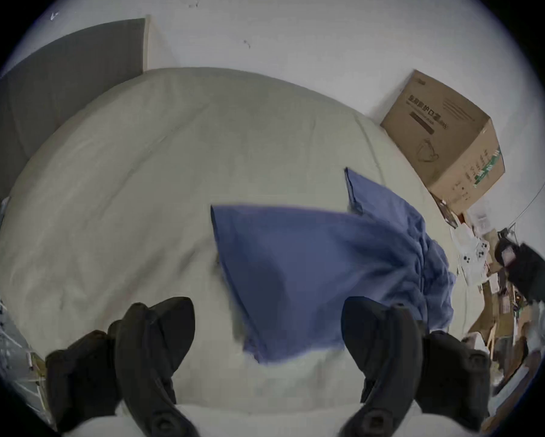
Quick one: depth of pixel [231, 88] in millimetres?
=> Around 458 mm
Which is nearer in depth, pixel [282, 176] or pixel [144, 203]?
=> Pixel [144, 203]
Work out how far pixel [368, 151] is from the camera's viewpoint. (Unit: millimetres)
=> Around 468 mm
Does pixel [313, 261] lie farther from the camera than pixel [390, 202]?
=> No
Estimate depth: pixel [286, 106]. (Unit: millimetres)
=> Around 466 mm
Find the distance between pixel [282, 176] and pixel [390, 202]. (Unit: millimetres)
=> Around 264 mm
